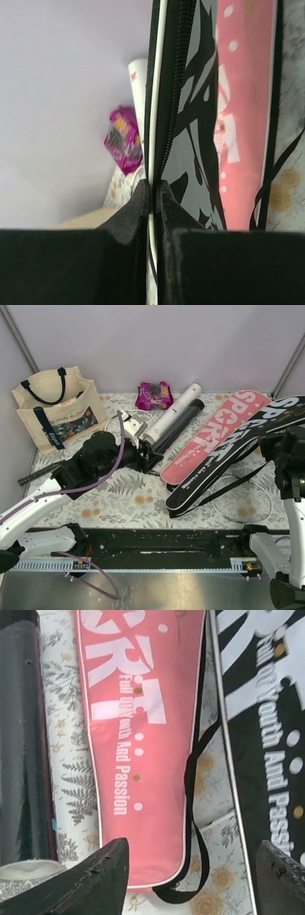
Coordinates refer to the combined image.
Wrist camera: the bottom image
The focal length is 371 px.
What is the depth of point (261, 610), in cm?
36.3
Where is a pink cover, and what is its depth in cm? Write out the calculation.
Pixel: (133, 711)
Edge pixels: (87, 730), (198, 730)
Size in the image = 198 − 87 = 111 px
Real size ≈ 15.3 cm
Depth = focal length × real size ÷ size in the image = 371 × 15.3 ÷ 111 = 51.1 cm
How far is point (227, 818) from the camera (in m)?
0.510
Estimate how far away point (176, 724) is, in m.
0.508
